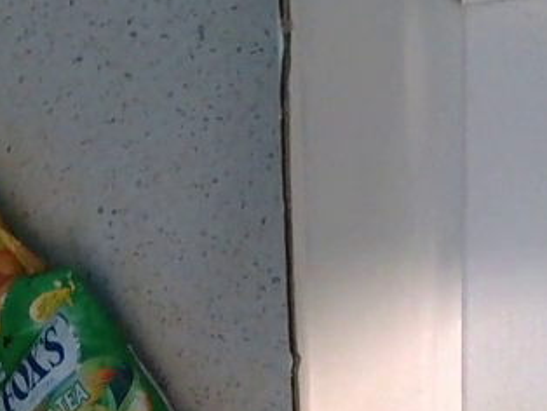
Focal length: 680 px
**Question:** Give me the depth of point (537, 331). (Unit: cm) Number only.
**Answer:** 26.7

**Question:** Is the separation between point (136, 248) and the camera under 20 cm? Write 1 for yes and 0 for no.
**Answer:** 0

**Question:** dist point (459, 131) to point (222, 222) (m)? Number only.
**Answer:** 0.123

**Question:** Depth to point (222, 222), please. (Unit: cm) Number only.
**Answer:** 33.0

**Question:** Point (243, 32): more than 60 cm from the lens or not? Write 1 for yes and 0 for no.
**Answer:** 0

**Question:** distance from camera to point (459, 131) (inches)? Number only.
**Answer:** 10.4

